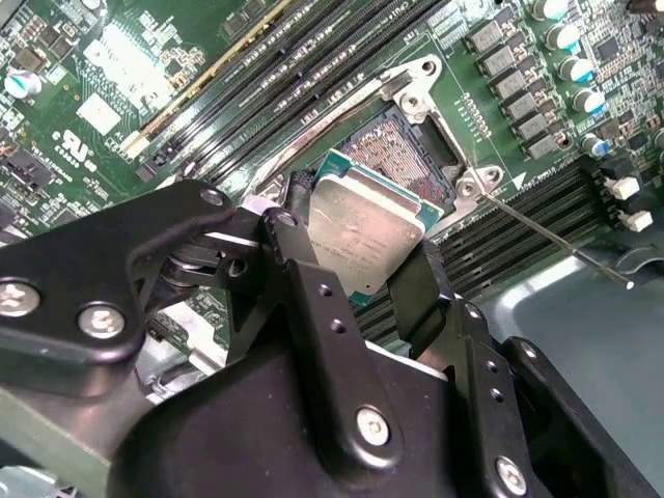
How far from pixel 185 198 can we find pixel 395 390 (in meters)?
0.067

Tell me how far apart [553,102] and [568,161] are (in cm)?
2.9

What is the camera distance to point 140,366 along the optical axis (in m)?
0.260

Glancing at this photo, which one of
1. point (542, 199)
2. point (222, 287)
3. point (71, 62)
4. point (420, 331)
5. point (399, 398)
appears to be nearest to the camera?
point (399, 398)

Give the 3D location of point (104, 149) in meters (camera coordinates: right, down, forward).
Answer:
(-0.096, -0.041, 0.172)

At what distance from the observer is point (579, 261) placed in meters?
0.204

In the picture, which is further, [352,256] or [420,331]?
[352,256]

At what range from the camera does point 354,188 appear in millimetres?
140

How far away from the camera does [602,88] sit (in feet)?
0.536

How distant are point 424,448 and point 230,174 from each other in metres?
0.138

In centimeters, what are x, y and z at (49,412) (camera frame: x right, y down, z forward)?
(-3.8, 2.3, 5.5)

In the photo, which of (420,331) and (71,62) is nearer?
(420,331)

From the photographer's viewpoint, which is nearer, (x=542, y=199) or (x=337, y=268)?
(x=337, y=268)

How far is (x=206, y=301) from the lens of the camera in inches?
8.50

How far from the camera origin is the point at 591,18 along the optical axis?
150 millimetres

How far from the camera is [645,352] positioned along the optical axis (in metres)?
0.157

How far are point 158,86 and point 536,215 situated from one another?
6.78 inches

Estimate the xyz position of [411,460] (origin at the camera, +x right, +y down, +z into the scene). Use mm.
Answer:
(14, 36, 68)

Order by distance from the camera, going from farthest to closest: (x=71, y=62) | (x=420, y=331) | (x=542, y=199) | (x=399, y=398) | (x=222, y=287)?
(x=542, y=199), (x=71, y=62), (x=420, y=331), (x=222, y=287), (x=399, y=398)

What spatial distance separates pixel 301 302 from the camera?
0.269 feet

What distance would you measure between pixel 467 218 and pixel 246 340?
0.131m

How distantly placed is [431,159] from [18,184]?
0.593 ft

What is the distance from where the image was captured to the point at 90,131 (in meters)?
0.168
